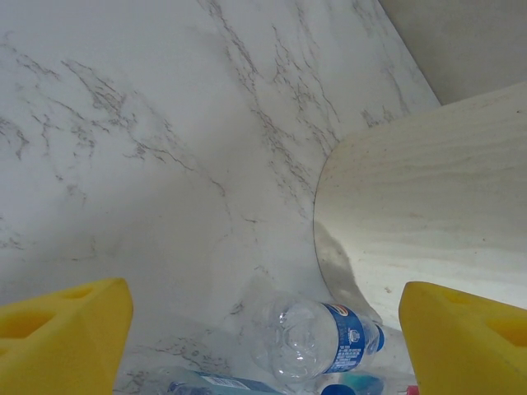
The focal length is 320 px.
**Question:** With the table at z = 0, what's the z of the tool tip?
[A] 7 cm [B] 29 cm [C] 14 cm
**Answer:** C

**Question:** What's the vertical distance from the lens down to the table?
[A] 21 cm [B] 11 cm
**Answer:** A

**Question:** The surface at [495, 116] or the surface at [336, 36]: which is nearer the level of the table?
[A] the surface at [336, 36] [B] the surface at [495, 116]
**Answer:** A

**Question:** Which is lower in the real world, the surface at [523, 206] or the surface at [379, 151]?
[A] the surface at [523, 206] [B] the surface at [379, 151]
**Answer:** B

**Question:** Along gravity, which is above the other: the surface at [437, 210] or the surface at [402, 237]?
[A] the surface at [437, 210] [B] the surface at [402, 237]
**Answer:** A

